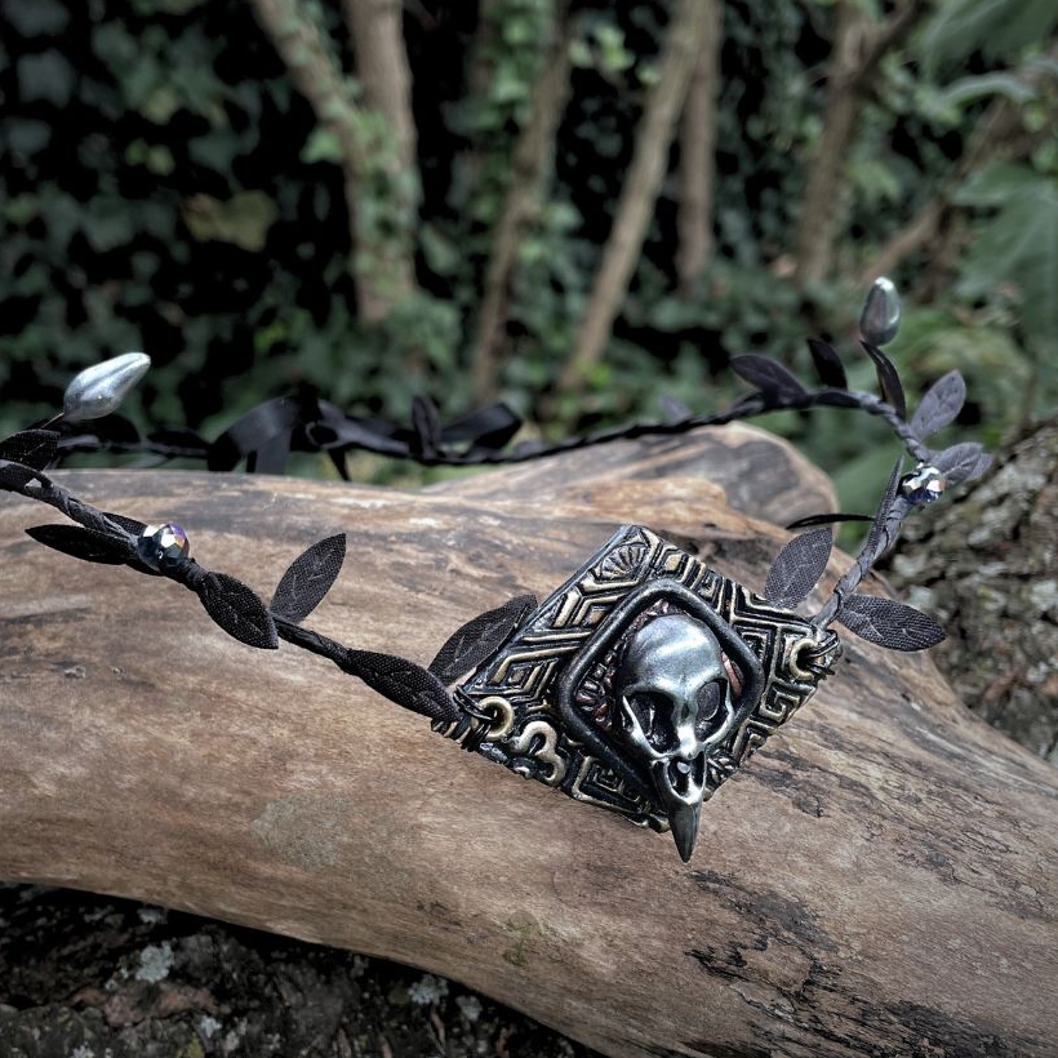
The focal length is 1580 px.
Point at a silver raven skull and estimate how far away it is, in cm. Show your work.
Position in the image: (676, 712)
Opposite edges: (670, 614), (684, 858)
Size in the image = √((684 - 670)² + (858 - 614)²) = 244 px
Physical size ≈ 3.6 cm
Depth = focal length · physical size / size in the image = 1580 · 3.6 / 244 = 23.3 cm
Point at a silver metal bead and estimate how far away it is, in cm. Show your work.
Position in the image: (103, 386)
Opposite edges: (66, 414), (146, 356)
Size in the image = √((146 - 66)² + (414 - 356)²) = 99 px
Physical size ≈ 1.6 cm
Depth = focal length · physical size / size in the image = 1580 · 1.6 / 99 = 25.5 cm
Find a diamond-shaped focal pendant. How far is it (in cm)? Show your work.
Position in the image: (641, 684)
Opposite edges: (444, 729), (834, 635)
Size in the image = √((834 - 444)² + (729 - 635)²) = 401 px
Physical size ≈ 6.1 cm
Depth = focal length · physical size / size in the image = 1580 · 6.1 / 401 = 24.0 cm
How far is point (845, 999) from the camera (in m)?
0.229
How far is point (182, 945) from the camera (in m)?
0.255
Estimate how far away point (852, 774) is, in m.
0.248
